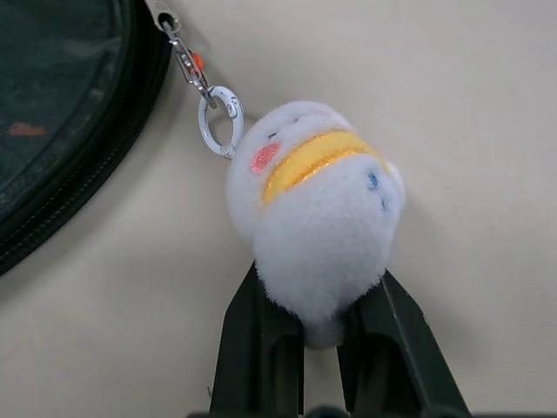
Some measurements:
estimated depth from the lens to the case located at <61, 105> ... 0.105 m
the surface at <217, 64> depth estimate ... 0.122 m
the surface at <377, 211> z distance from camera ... 0.064 m
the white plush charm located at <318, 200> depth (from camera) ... 0.062 m
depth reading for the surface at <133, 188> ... 0.107 m
